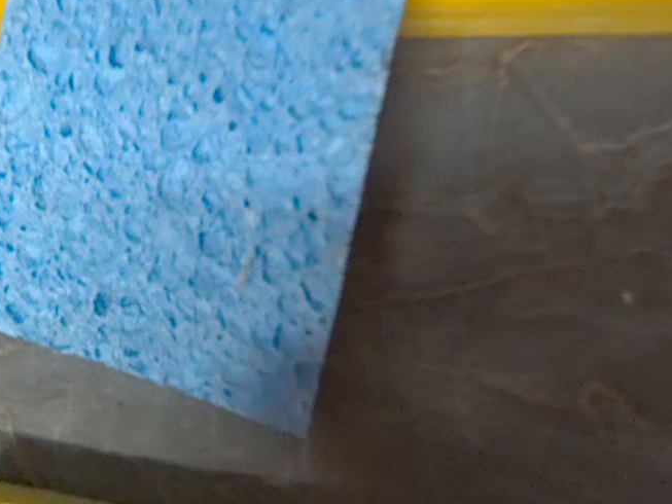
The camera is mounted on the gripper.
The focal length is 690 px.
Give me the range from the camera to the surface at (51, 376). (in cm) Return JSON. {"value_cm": 13.9}
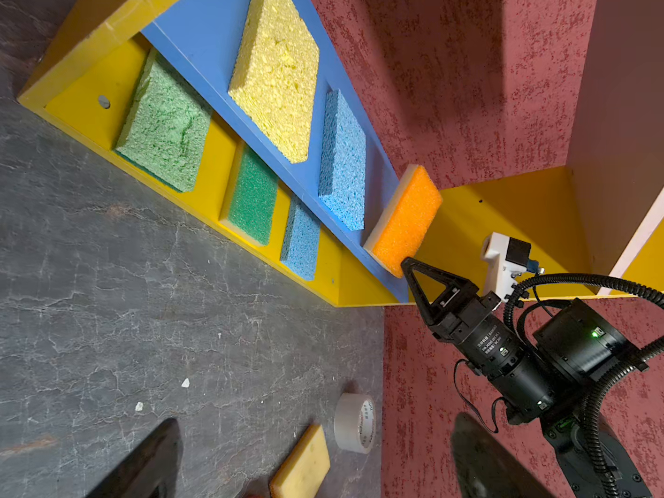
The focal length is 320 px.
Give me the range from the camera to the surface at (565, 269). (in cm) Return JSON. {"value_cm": 46.1}
